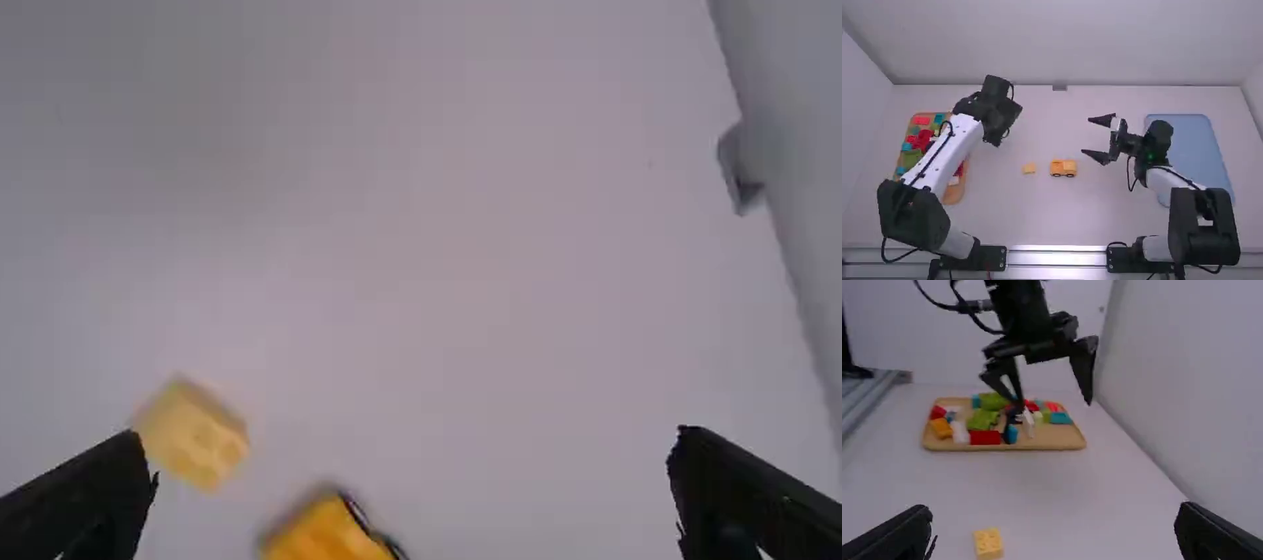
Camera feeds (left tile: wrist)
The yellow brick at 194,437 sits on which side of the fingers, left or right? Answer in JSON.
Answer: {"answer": "left"}
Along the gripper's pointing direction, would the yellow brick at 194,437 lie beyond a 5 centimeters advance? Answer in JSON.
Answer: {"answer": true}
